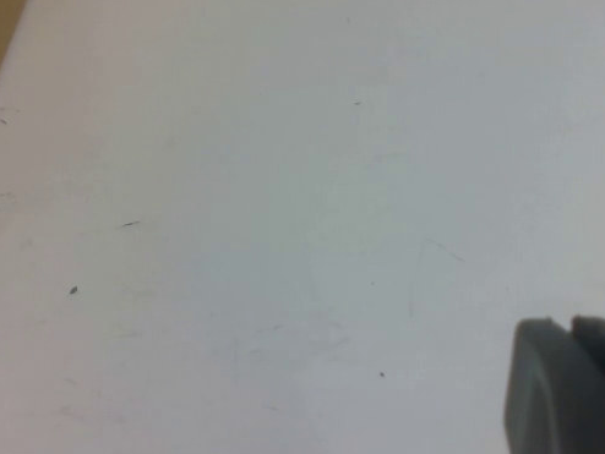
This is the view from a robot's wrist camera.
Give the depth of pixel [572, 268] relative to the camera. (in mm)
305 mm
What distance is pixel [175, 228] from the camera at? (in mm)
365 mm
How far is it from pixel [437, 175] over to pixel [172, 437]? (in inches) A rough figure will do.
7 in
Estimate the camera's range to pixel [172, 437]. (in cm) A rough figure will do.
27 cm
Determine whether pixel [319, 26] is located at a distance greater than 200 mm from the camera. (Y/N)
Y
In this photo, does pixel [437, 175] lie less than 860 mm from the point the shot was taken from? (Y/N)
Y
